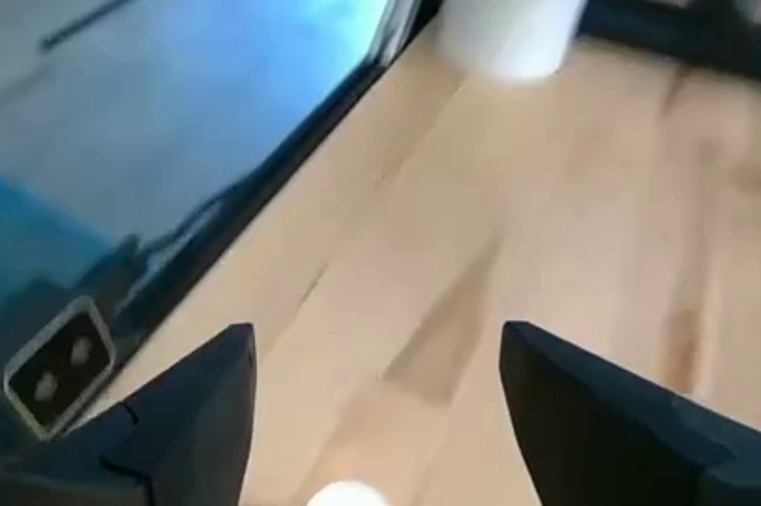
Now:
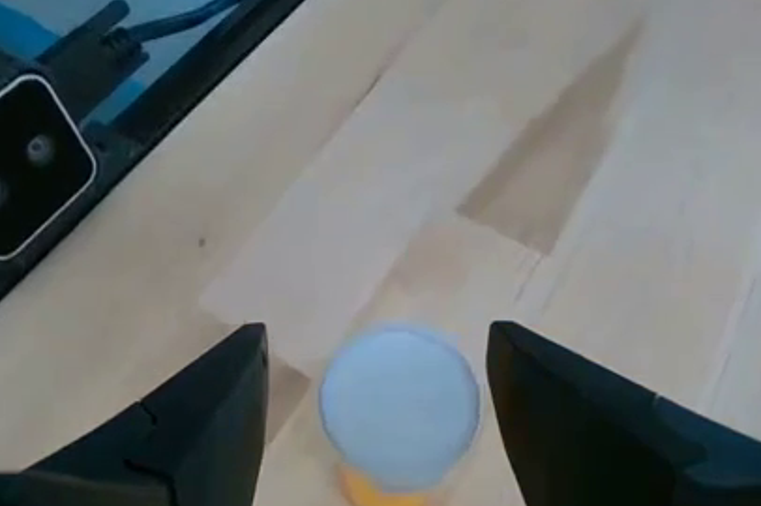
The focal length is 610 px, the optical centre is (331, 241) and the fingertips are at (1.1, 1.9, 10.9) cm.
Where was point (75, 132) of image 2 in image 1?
[104, 339]
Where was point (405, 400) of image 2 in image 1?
out of view
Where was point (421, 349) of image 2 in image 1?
[360, 494]
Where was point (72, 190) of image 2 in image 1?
[96, 376]
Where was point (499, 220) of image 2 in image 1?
[409, 386]
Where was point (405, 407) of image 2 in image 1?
out of view
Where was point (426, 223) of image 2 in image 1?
[357, 393]
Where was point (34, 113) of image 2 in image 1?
[79, 328]
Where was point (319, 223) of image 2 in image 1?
[280, 395]
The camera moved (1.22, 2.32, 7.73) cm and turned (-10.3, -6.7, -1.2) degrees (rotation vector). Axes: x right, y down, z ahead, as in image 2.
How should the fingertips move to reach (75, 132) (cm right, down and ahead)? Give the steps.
Match in image 1: (104, 339)
Lens distortion: small
Corrected for the turn = (104, 339) rotated by (10.3, 6.7, 1.2) degrees = (184, 223)
Parallax in x = 184 - 75 = 109 px
Pixels from centre = 184 - 331 = -147 px
Depth = (focal length * move right - pixels from centre * move ahead) / parallax = (610 * 1.22 - (-147) * 7.73) / 109 = (744.2 - (-1136.31)) / 109 = 1880.51 / 109 = 17.3 cm
Right of the camera = (x - centre x) * depth / focal length = (75 - 331) * 17.3 / 610 = -7.3 cm
Down from the camera = (y - centre y) * depth / focal length = (132 - 241) * 17.3 / 610 = -3.1 cm
Offset = (right, down, depth) - fingertips = (-7.3, -3.1, 17.3) - (1.1, 1.9, 10.9) = (-8.4, -5.0, 6.4) cm
If I closed now, would that point be between the fingertips? no
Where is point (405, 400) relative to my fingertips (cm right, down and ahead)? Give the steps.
Match in image 1: out of view, so can't triangulate
Depth by eye ≈ 10.0 cm
Right of the camera = (x - centre x) * depth / focal length = (405 - 331) * 10.0 / 610 = 1.2 cm
Down from the camera = (y - centre y) * depth / focal length = (400 - 241) * 10.0 / 610 = 2.6 cm
Offset = (right, down, depth) - fingertips = (1.2, 2.6, 10.0) - (1.1, 1.9, 10.9) = (0.1, 0.7, -0.9) cm
If I closed now, would that point be between the fingertips? yes
